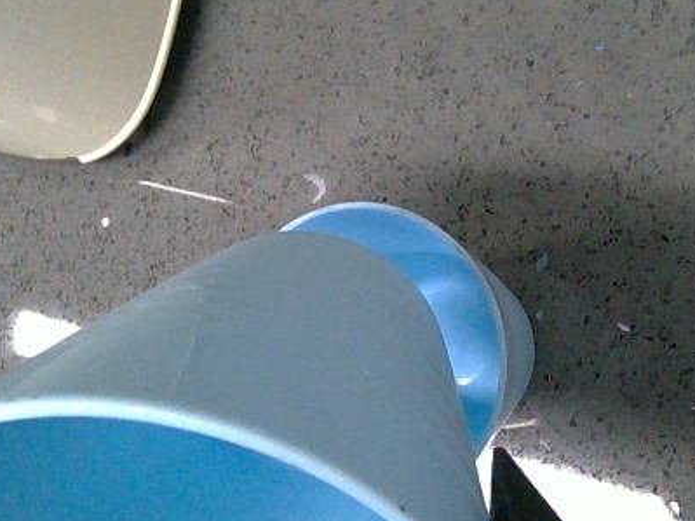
Compute the depth of the point at 669,209 in camera coordinates. Reply in plain English. The camera is 21.5 cm from the point at 669,209.
distance camera the point at 143,344
Reply in plain English. About 7.6 cm from the camera.
Check whether the distance from the camera to the point at 645,347 exceeds 50 cm. Write 1 for yes and 0 for no. 0
Which has the larger distance to the camera, the point at 674,446 or the point at 49,185? Reply in plain English. That would be the point at 49,185.
In three-dimensional space, how far apart are the point at 49,185 and the point at 13,267? Reply in plain English. About 4.5 cm apart.
What's the depth to the point at 333,168? Reply in plain English. I'd estimate 27.4 cm.
